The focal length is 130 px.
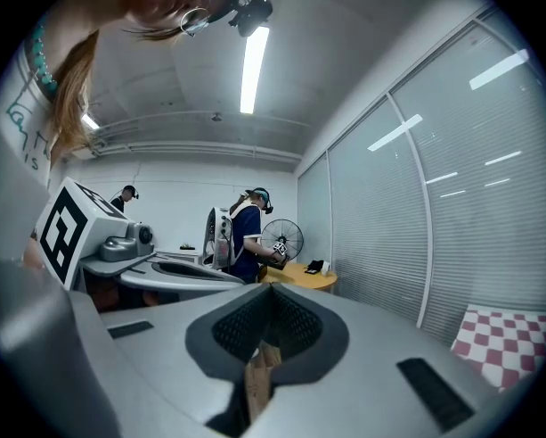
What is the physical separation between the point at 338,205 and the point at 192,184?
9.049 ft

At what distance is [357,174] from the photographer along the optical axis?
119.8 cm

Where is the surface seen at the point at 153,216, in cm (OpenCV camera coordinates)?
(-251.9, -5.4, 229.8)

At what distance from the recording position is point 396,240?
2.544 feet

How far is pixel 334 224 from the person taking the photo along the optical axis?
155.0 centimetres

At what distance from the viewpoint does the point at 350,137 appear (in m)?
1.265

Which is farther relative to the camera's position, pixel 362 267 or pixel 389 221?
pixel 362 267

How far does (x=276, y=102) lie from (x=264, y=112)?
0.332m

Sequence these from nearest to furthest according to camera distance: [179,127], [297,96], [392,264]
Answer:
[392,264] < [297,96] < [179,127]

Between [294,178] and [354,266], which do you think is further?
[294,178]

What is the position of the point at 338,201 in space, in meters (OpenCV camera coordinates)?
(0.783, -0.212, 1.492)

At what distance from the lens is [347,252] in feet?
4.221

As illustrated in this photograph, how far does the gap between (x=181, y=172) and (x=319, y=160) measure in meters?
2.798

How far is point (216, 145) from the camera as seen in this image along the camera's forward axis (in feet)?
7.306

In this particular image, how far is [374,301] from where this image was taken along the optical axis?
869mm

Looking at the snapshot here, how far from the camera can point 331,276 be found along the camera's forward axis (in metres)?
1.163

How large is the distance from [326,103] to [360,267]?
234.6cm

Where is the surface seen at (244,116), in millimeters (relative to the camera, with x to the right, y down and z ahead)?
(-549, -1953, 2169)

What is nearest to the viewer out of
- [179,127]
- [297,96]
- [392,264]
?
[392,264]

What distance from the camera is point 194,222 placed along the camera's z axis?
247.0 cm

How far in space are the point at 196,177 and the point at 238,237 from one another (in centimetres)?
235.9

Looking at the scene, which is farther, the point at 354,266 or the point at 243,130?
the point at 243,130

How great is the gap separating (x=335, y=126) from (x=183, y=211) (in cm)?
304.9
